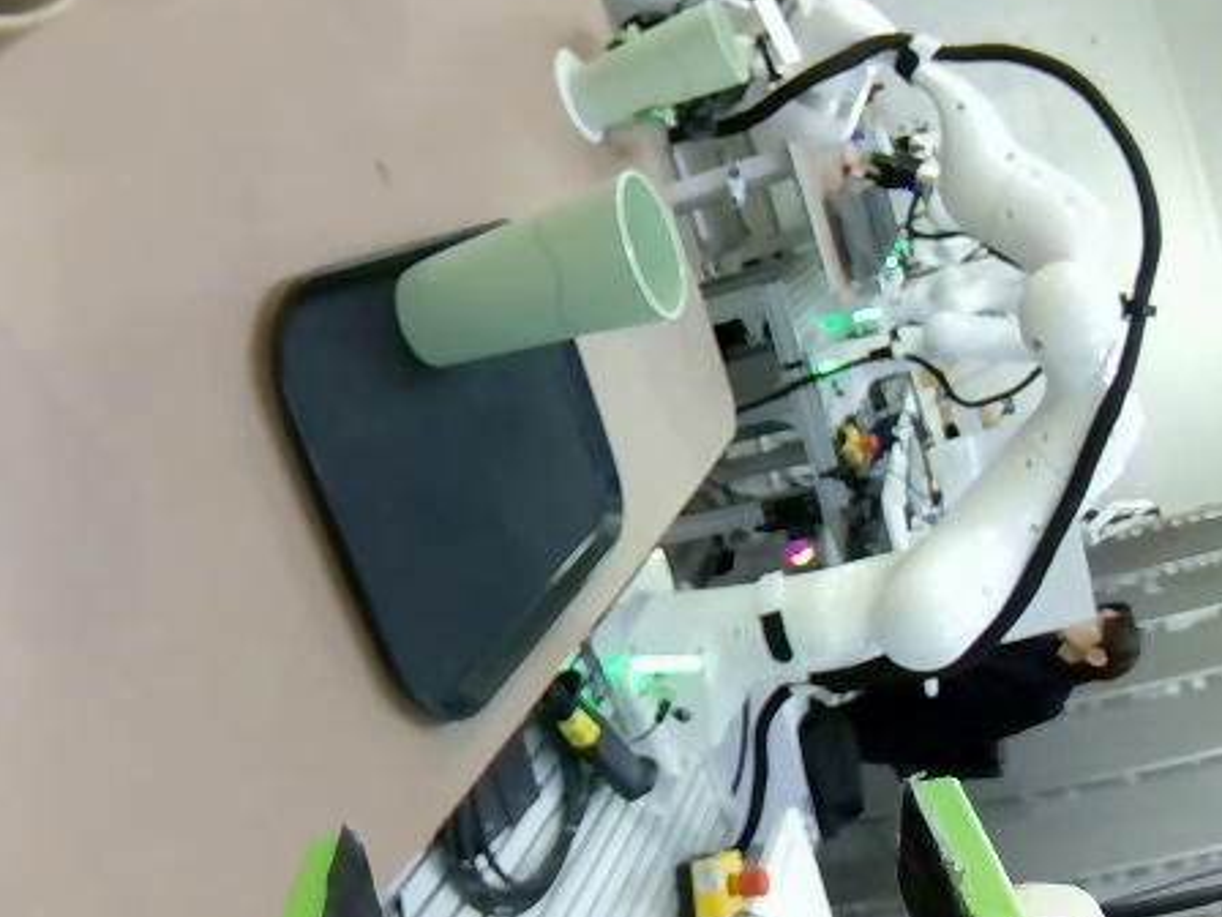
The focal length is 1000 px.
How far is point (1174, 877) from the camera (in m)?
2.965
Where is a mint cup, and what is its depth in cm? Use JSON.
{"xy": [593, 266], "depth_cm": 52.5}
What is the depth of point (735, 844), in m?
1.209
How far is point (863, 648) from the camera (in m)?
1.013
